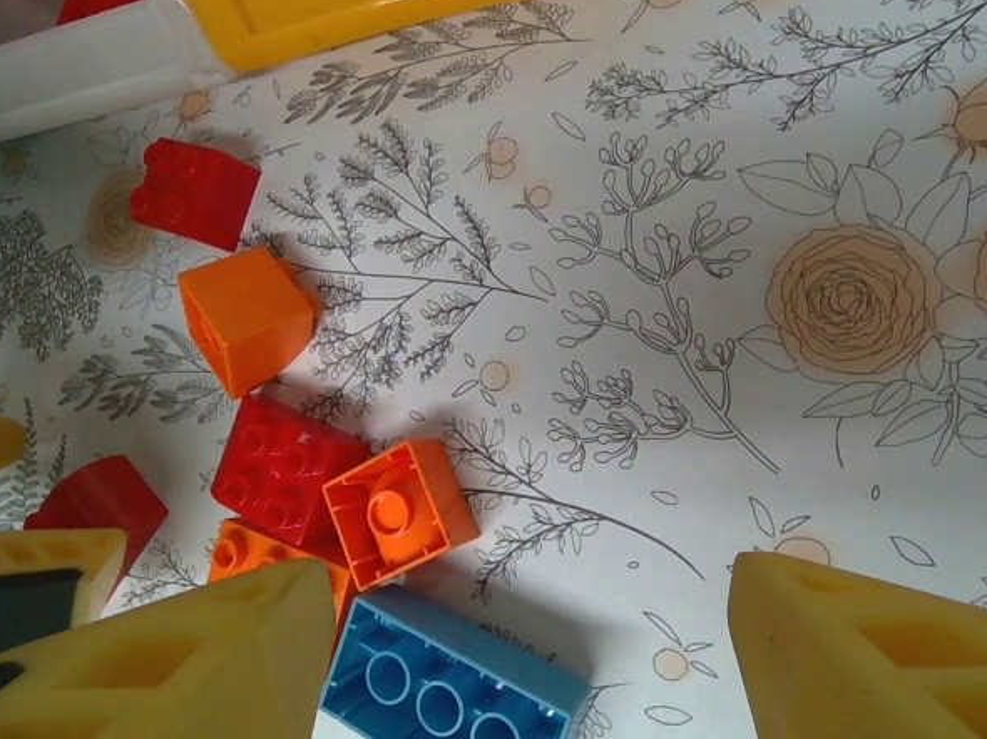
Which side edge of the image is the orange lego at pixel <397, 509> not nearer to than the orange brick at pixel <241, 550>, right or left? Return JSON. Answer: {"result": "left"}
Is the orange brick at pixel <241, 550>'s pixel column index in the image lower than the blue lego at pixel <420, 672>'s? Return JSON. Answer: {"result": "yes"}
